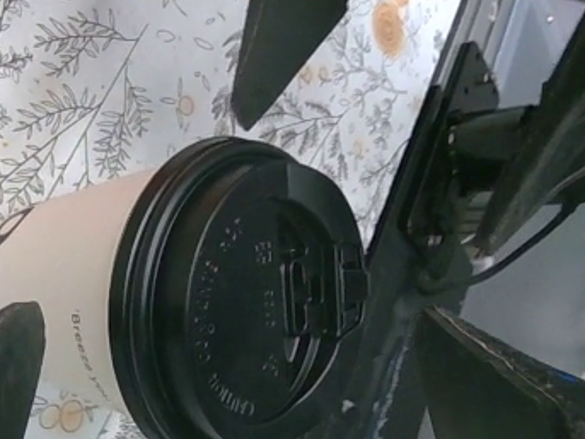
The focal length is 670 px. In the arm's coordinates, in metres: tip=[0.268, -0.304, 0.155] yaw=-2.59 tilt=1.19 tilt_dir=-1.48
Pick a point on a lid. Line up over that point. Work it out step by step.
Lid: at (239, 277)
Going straight down, the gripper lands at: (195, 320)
Offset right in the picture ≈ 0.015 m
Offset up in the picture ≈ 0.011 m
Picture right, in the arm's axes = (cos(yaw), sin(yaw)) = (cos(-2.59), sin(-2.59)) = (-0.852, -0.524)
Picture up, in the arm's axes = (-sin(yaw), cos(yaw)) = (0.524, -0.852)
Move = offset right × picture right + offset up × picture up = 0.015 × (-0.852, -0.524) + 0.011 × (0.524, -0.852) = (-0.007, -0.017) m
Goal = tip + move = (0.268, -0.304) + (-0.007, -0.017) = (0.261, -0.321) m
Distance to move = √((-0.007)² + (-0.017)²) = 0.018 m
Lined up already (within 0.02 m)? 0.018 < 0.02, so yes
